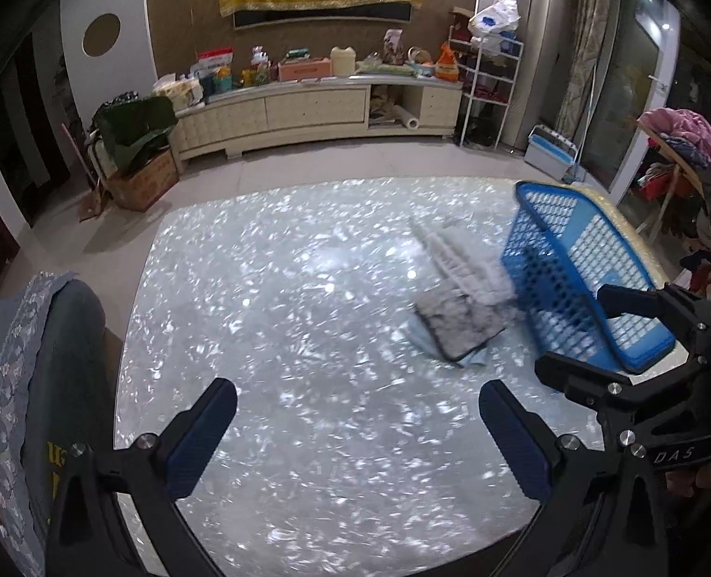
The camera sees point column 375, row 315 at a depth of 0.34 m.
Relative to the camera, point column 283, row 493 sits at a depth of 0.22 m.
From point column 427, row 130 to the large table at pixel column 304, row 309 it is 1.71 m.
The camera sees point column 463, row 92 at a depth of 1.38 m.
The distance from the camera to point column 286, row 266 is 0.39 m.
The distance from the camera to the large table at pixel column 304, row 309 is 0.35 m.
